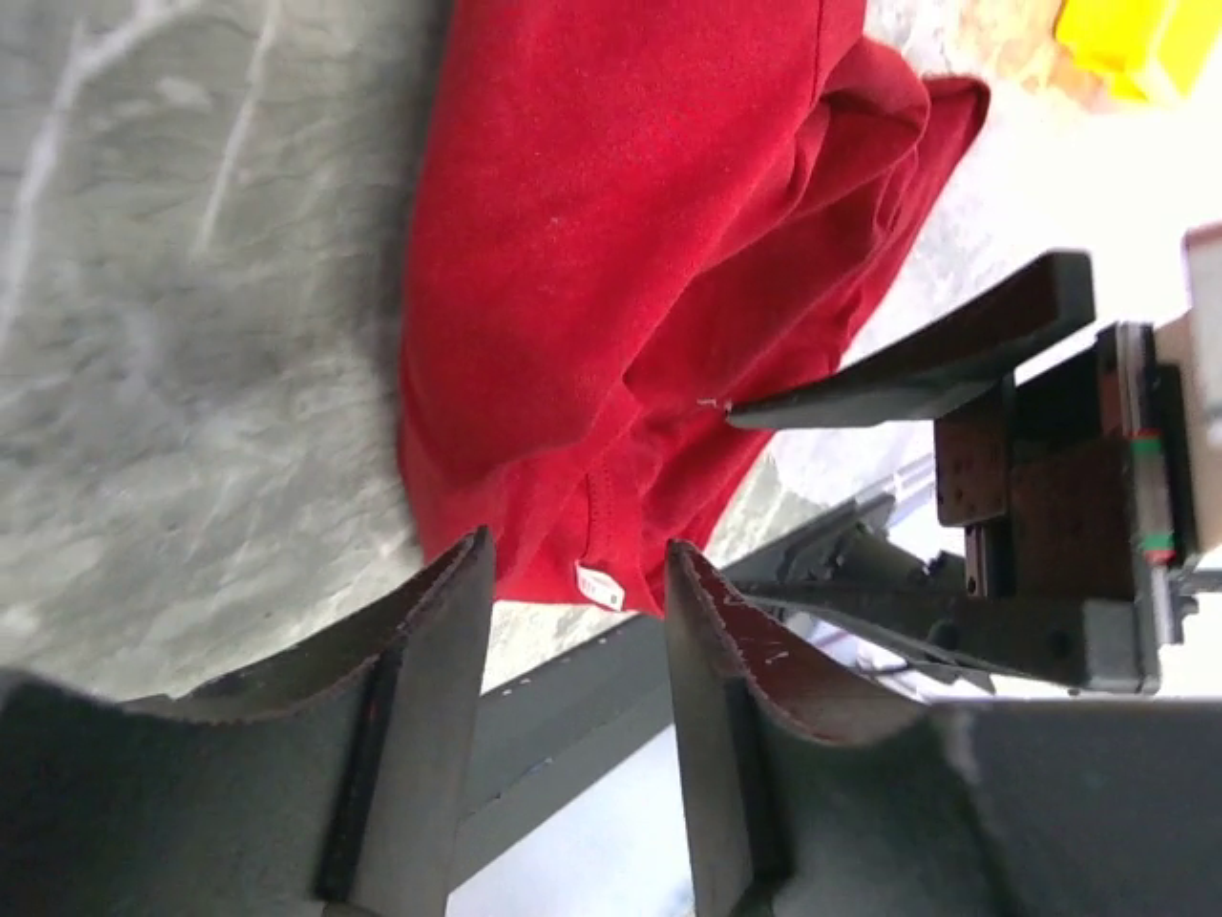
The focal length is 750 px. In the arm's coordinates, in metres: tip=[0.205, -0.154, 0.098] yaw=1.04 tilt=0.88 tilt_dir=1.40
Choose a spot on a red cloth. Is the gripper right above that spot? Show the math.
Red cloth: at (676, 195)
Where the gripper would land: (332, 398)
Offset right in the picture ≈ 0.055 m
Offset up in the picture ≈ 0.054 m
Picture right, in the arm's axes = (cos(yaw), sin(yaw)) = (cos(1.04), sin(1.04)) = (0.506, 0.862)
Picture up, in the arm's axes = (-sin(yaw), cos(yaw)) = (-0.862, 0.506)
Move = offset right × picture right + offset up × picture up = 0.055 × (0.506, 0.862) + 0.054 × (-0.862, 0.506) = (-0.019, 0.075) m
Target = tip + move = (0.205, -0.154) + (-0.019, 0.075) = (0.186, -0.079) m
Distance to move = √((-0.019)² + 0.075²) = 0.077 m
Lined up (within 0.02 m)? 0.077 ≥ 0.02, so no
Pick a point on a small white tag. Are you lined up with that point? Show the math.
Small white tag: at (596, 583)
Where the gripper would land: (332, 398)
Offset right in the picture ≈ 0.083 m
Offset up in the picture ≈ -0.115 m
Picture right, in the arm's axes = (cos(yaw), sin(yaw)) = (cos(1.04), sin(1.04)) = (0.506, 0.862)
Picture up, in the arm's axes = (-sin(yaw), cos(yaw)) = (-0.862, 0.506)
Move = offset right × picture right + offset up × picture up = 0.083 × (0.506, 0.862) + (-0.115) × (-0.862, 0.506) = (0.141, 0.013) m
Target = tip + move = (0.205, -0.154) + (0.141, 0.013) = (0.346, -0.141) m
Distance to move = √(0.141² + 0.013²) = 0.142 m
Lined up (within 0.02 m)? 0.142 ≥ 0.02, so no
